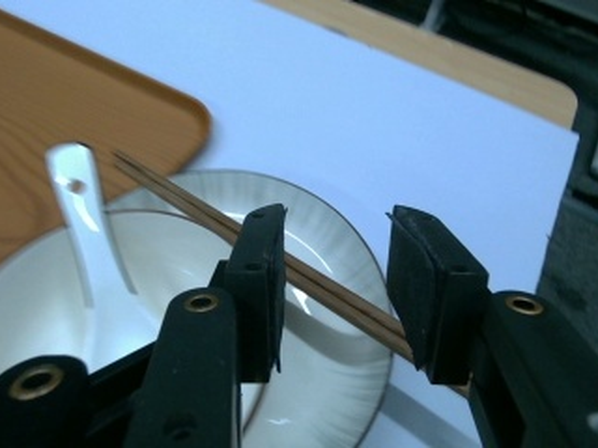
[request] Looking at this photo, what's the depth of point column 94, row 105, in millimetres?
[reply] 307 millimetres
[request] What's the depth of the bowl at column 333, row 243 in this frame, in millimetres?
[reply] 235 millimetres
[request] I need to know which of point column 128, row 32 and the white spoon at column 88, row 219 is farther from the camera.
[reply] Point column 128, row 32
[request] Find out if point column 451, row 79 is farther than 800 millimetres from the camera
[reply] Nope
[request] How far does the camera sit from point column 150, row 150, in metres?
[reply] 0.288 metres
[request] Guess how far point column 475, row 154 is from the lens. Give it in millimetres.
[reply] 318 millimetres
